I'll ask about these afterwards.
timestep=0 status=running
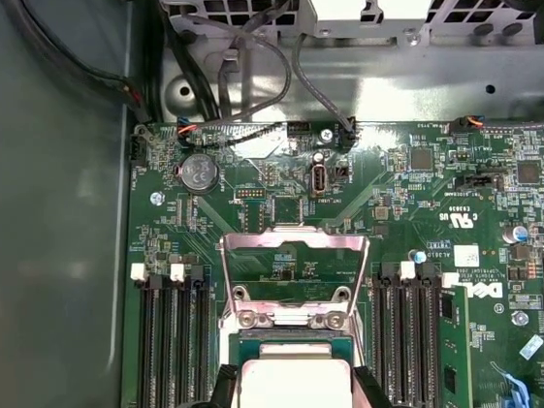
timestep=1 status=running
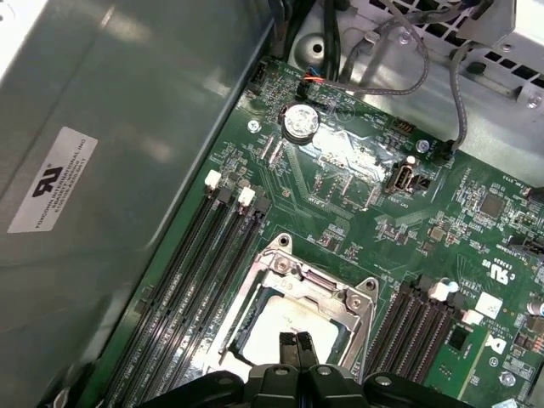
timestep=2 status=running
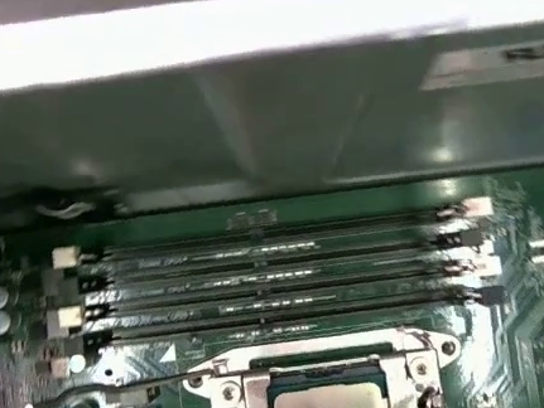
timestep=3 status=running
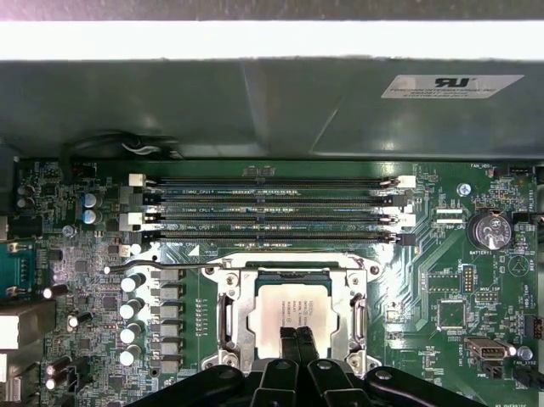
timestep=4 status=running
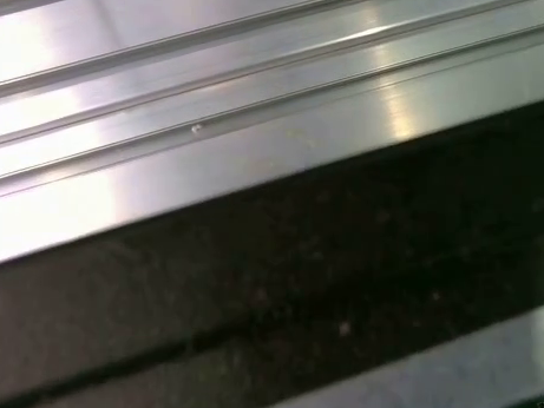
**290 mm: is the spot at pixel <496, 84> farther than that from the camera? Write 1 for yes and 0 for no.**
0

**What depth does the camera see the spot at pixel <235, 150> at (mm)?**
approximately 207 mm

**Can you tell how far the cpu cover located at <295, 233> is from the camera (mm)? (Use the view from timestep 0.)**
approximately 153 mm

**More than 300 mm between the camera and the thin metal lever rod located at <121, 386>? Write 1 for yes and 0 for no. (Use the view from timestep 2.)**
0

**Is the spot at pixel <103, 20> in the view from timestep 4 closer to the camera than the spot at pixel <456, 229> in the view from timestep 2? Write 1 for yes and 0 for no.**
0

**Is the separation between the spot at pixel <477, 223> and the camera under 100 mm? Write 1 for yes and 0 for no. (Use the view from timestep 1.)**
0

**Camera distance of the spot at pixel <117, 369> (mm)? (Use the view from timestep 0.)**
approximately 199 mm

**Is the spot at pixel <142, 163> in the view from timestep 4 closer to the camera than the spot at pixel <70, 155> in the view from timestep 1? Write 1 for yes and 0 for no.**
0

